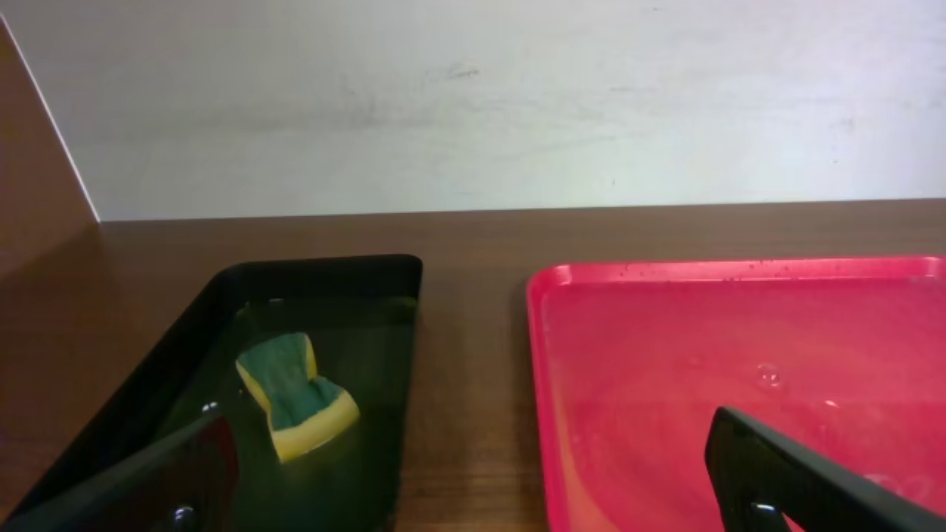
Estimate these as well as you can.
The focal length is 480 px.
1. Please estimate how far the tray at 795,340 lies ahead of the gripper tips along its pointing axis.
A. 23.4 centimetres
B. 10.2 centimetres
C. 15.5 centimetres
A.
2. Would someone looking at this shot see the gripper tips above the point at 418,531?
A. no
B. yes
B.
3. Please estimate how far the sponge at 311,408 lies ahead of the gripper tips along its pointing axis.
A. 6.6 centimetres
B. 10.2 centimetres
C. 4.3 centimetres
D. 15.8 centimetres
D.
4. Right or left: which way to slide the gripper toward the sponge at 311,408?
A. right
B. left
B.
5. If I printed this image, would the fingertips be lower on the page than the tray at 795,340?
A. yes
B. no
A.
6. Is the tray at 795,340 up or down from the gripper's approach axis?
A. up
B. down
B.
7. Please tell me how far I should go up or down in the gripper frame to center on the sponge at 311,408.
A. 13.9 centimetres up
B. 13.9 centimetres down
B.
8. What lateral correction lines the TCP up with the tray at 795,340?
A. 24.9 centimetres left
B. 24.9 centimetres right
B.
